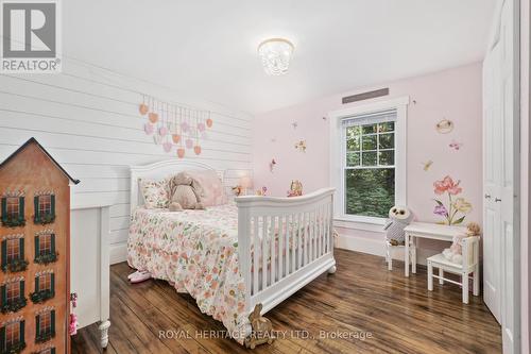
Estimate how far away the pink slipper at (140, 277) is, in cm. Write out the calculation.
Opposite edges: (128, 279), (150, 274)
Actual span across the line of sight ≈ 22.6 cm
Span in the image = √((150 - 128)² + (279 - 274)²) = 23 px
Focal length ≈ 240 px
Depth = focal length · actual span / span in the image = 240 · 22.6 / 23 = 235.8 cm
